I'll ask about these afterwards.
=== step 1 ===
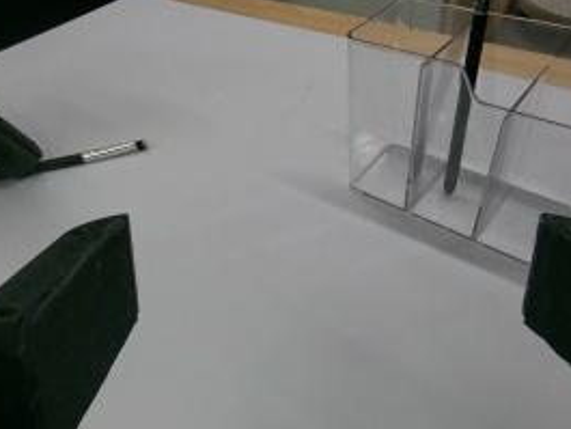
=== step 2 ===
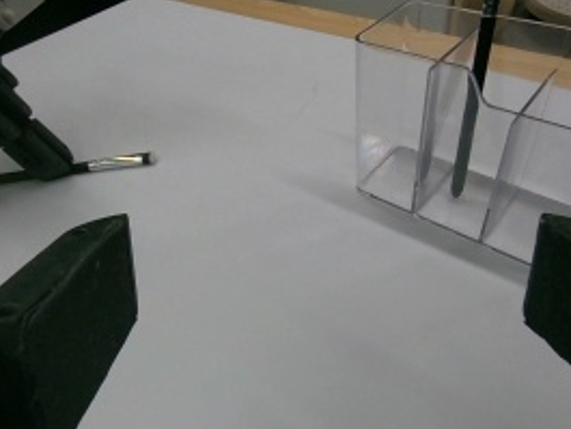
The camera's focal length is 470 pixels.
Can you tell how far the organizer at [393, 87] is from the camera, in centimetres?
23.2
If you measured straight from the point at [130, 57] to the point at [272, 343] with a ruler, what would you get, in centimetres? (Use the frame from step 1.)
36.9
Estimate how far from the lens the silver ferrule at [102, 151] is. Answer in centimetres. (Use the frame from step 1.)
34.9
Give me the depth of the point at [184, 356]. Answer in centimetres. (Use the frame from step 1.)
22.5
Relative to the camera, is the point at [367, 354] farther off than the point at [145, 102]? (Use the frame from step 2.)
No
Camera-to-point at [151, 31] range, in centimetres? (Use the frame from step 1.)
52.2
